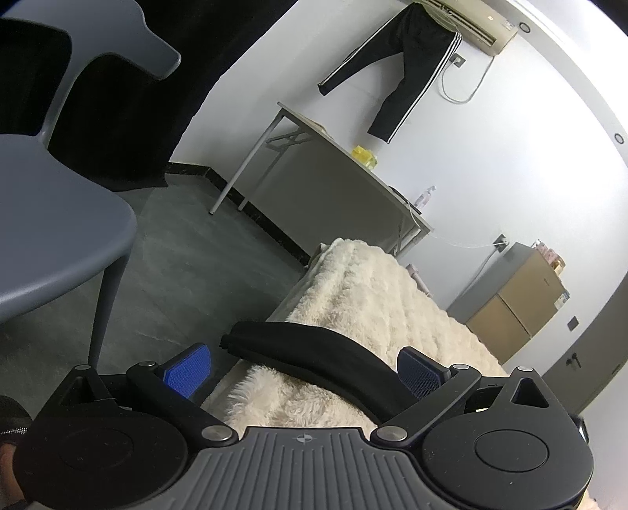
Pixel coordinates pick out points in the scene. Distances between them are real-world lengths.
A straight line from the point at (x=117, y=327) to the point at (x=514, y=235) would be 201.6 centimeters long.
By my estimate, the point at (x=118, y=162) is 106.0 centimeters from the camera.
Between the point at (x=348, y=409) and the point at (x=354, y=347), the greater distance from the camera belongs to the point at (x=354, y=347).
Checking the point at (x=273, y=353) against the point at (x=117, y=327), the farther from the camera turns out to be the point at (x=117, y=327).
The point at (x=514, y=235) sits 146.8 centimeters from the camera.
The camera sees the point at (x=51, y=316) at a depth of 54.1 centimeters.
